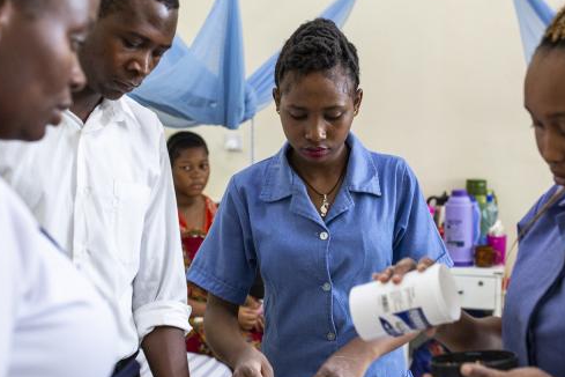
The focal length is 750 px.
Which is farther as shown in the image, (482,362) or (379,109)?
(379,109)

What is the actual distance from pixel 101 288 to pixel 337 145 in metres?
0.58

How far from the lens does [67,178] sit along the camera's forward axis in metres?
1.35

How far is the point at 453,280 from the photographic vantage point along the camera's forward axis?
1.16 meters

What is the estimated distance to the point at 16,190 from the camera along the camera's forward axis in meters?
1.29

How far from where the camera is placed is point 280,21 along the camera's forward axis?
439 cm

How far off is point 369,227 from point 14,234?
3.20 feet

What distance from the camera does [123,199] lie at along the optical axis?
4.61ft

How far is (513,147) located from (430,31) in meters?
0.78

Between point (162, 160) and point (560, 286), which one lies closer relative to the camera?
point (560, 286)

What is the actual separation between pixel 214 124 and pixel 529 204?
5.80ft

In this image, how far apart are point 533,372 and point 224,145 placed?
3.61 metres

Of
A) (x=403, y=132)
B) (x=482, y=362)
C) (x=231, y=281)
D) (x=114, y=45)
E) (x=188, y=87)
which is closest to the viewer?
(x=482, y=362)

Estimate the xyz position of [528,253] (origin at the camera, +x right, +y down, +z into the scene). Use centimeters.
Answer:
(40, 11, 123)

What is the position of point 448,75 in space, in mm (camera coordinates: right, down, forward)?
(923, -625, 4151)

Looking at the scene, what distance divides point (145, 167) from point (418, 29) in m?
2.99

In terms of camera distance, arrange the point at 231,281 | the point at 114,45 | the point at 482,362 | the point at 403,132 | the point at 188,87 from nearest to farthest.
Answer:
the point at 482,362 → the point at 114,45 → the point at 231,281 → the point at 188,87 → the point at 403,132

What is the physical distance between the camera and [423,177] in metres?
4.19

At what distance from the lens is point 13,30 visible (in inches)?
27.8

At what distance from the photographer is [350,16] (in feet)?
13.9

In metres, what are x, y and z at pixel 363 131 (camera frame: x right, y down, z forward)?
(0.46, -0.33, 4.29)

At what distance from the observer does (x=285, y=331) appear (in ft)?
5.09

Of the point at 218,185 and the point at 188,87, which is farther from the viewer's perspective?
the point at 218,185
